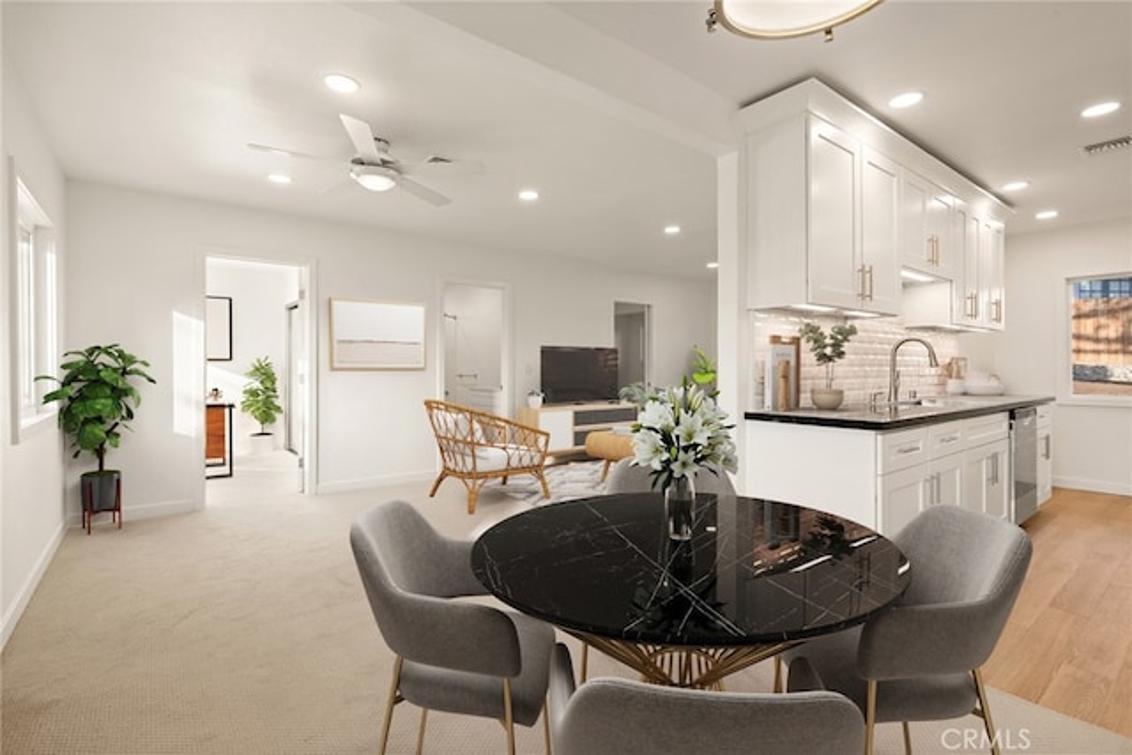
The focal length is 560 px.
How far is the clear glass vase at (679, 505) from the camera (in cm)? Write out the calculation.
Endpoints: (679, 477), (679, 541)
Physical size ≈ 17.2 cm
Size in the image = 541 - 477 = 64 px
Depth = focal length * physical size / size in the image = 560 * 17.2 / 64 = 150.5 cm
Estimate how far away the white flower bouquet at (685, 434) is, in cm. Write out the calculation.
Endpoints: (685, 381), (685, 479)
Physical size ≈ 25.0 cm
Size in the image = 479 - 381 = 98 px
Depth = focal length * physical size / size in the image = 560 * 25.0 / 98 = 142.9 cm
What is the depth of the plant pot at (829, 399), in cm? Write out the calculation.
Endpoints: (811, 399), (844, 399)
Physical size ≈ 18.7 cm
Size in the image = 844 - 811 = 33 px
Depth = focal length * physical size / size in the image = 560 * 18.7 / 33 = 317.3 cm
